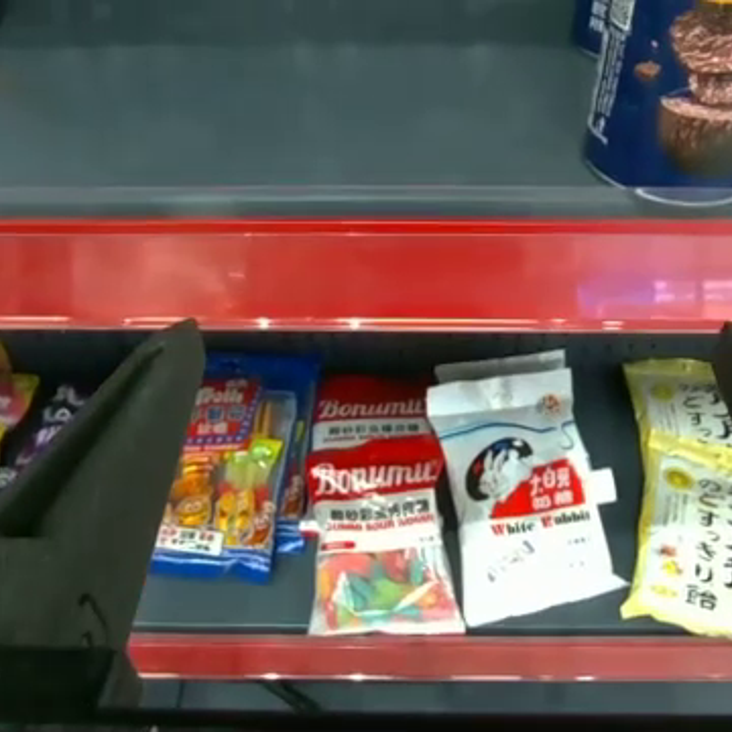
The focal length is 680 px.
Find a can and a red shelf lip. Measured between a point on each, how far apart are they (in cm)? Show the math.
Can: pixel (702, 57), depth ≈ 20.4 cm
Red shelf lip: pixel (635, 275), depth ≈ 24.0 cm
Gap across the image ≈ 6.2 cm
Depth gap = 24.0 - 20.4 = 3.6 cm
Distance = sqrt(gap across the image^2 + depth gap^2) = sqrt(6.2^2 + 3.6^2) = 7.2 cm
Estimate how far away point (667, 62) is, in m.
0.21
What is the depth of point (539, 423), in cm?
63.0
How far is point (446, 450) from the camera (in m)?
0.61
